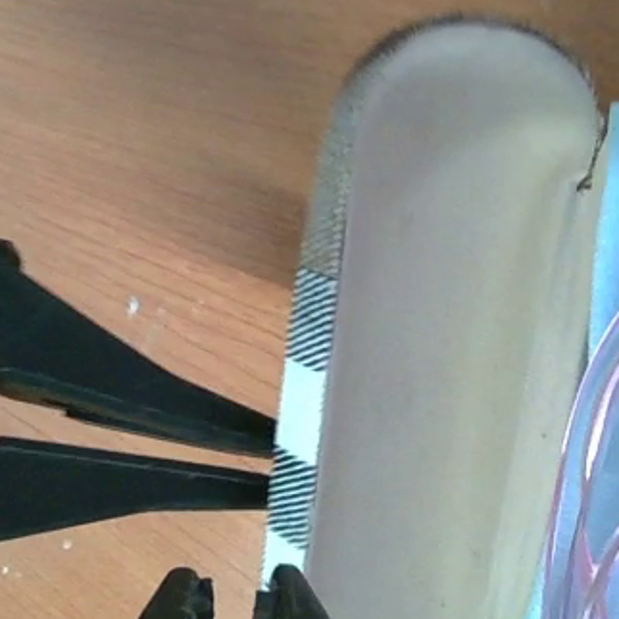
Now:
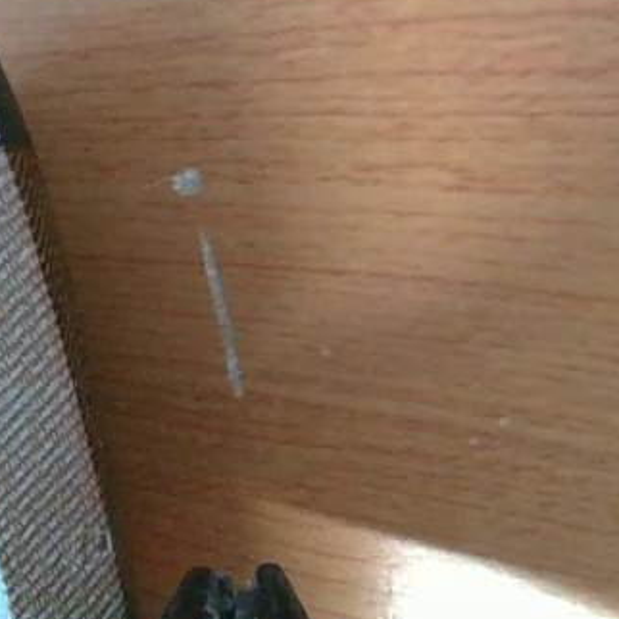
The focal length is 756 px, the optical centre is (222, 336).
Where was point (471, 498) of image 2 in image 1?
out of view
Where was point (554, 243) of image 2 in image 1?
out of view
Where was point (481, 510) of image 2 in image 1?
out of view
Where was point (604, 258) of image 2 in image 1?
out of view
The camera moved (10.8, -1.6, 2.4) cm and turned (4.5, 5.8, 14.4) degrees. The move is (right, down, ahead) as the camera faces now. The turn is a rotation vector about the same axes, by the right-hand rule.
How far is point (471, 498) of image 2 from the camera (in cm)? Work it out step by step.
In image 1: out of view, so can't triangulate
Depth ≈ 9.4 cm
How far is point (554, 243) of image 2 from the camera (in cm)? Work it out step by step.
In image 1: out of view, so can't triangulate
Depth ≈ 8.2 cm
